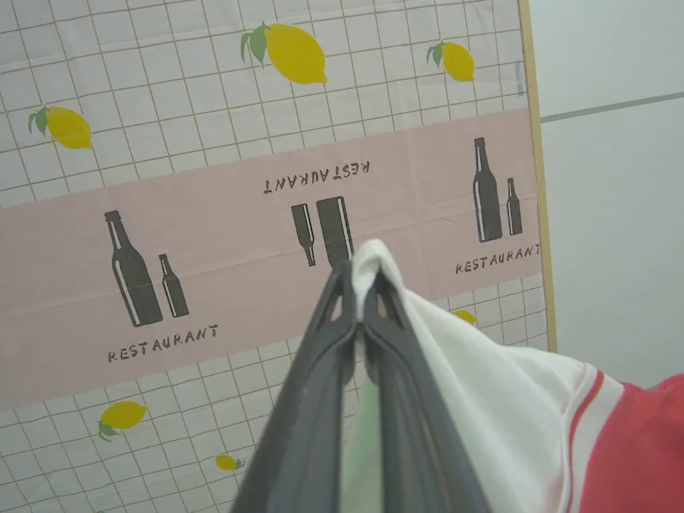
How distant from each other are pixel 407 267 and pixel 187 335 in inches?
15.12

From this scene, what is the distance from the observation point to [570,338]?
0.906 m

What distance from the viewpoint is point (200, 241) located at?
0.579m

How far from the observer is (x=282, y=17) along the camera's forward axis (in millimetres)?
522

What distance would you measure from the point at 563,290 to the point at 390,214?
532 millimetres

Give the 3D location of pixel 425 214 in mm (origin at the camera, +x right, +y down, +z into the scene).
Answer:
(140, -72, 626)

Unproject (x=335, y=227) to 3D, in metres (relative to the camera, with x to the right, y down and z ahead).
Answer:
(-0.011, -0.048, 0.608)

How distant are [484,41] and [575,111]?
337mm

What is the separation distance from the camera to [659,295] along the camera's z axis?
927 mm

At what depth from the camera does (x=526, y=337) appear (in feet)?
2.307

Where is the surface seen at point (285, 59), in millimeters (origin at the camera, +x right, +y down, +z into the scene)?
(-83, -290, 536)

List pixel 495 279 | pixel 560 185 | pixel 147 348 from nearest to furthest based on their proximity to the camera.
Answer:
pixel 147 348
pixel 495 279
pixel 560 185

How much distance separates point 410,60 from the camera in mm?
567

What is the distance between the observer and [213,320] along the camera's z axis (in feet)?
2.012

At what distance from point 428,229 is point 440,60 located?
0.269 metres

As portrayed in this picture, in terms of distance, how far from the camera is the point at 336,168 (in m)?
0.586

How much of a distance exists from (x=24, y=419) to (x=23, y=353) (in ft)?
0.407

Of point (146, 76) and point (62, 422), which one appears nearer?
point (146, 76)

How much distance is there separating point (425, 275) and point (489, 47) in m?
0.388

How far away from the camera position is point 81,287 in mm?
569

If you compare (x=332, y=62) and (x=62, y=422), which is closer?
(x=332, y=62)

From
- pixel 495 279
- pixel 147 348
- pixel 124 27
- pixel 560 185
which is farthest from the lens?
pixel 560 185

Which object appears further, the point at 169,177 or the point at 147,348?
the point at 147,348
